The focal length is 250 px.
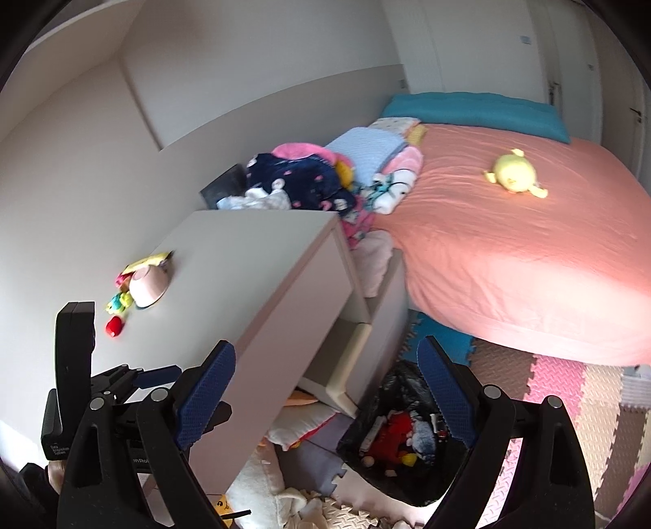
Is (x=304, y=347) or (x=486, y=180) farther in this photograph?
(x=486, y=180)

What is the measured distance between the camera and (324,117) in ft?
3.442

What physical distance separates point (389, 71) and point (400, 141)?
1336 millimetres

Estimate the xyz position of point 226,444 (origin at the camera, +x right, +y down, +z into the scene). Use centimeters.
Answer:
(-13.8, 23.6, 26.9)

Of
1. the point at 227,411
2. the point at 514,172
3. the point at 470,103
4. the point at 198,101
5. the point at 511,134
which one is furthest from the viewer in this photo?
the point at 470,103

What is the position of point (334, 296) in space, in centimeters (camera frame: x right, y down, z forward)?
(1.4, 4.0, 44.6)

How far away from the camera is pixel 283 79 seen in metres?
0.787

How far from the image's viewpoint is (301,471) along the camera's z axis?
71.7 centimetres

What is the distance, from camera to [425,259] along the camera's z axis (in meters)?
0.721

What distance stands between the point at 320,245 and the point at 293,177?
0.338 meters

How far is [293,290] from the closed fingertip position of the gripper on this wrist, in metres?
0.216

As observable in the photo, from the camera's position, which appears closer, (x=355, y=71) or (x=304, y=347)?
(x=304, y=347)

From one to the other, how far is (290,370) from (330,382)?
0.644ft

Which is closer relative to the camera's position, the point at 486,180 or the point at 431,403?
the point at 431,403

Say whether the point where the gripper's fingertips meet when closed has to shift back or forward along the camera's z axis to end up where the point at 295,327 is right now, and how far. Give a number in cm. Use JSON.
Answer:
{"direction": "forward", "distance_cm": 23.2}

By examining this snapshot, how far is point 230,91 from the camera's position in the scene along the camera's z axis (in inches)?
24.57

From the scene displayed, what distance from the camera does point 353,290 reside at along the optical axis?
1.695 ft

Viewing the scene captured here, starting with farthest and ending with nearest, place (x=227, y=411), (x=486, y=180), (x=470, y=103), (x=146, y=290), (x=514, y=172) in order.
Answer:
(x=470, y=103) > (x=486, y=180) > (x=514, y=172) > (x=146, y=290) > (x=227, y=411)

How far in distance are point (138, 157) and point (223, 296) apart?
499 millimetres

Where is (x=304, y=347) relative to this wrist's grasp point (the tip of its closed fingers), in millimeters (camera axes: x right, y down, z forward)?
(-37, 81, 262)

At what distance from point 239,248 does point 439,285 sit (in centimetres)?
61.4

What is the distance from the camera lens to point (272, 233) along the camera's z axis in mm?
410

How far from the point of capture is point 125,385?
15.3cm

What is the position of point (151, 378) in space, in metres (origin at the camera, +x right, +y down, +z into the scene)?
(-0.174, 0.104, 0.188)

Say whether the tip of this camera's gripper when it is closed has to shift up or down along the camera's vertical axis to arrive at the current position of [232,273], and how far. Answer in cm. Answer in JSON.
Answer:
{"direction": "up", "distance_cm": 3.8}

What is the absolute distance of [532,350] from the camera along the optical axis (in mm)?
674

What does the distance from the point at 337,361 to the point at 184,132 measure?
0.757 m
